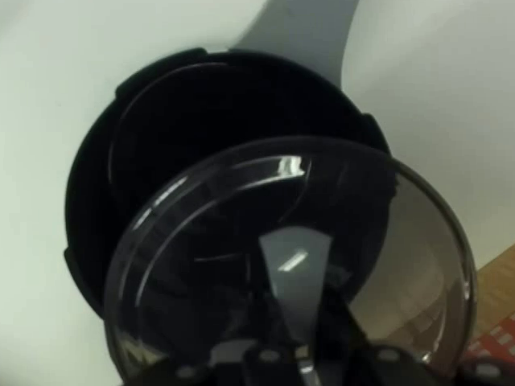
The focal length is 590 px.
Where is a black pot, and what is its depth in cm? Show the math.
Pixel: (173, 117)
Edge pixels: (65, 222), (323, 78)
Size in the image = sqrt((323 - 65)^2 + (222 - 78)^2) = 295 px
Physical size: about 9.7 cm
Depth = focal length * physical size / size in the image = 590 * 9.7 / 295 = 19.4 cm
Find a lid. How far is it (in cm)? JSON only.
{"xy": [181, 279], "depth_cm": 18.0}
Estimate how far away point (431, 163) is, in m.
0.284
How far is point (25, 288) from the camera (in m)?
0.301
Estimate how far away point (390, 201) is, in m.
0.172
